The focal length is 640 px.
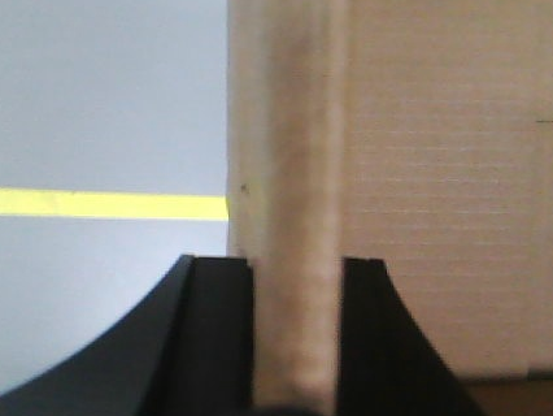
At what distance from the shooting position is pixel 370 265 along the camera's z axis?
0.372 feet

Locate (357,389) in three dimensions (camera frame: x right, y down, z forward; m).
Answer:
(0.010, 0.023, 0.085)

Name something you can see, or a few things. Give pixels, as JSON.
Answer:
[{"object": "pale grey floor", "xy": [35, 38]}]

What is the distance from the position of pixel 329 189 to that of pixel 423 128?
0.239m

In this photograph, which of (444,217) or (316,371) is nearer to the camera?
(316,371)

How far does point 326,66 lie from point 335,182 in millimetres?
13

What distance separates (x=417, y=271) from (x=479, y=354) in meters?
0.052

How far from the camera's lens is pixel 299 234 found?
7.7cm

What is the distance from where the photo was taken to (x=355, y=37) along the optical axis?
29.8cm

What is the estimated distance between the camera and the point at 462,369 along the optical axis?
316mm

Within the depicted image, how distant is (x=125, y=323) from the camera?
89 mm

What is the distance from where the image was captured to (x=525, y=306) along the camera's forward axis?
32.0cm

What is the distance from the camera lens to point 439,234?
307mm

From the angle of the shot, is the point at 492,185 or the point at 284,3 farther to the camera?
the point at 492,185

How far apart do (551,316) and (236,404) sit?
27.9 cm

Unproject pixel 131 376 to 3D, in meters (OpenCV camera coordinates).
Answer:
(-0.017, 0.019, 0.076)

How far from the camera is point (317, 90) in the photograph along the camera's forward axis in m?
0.072
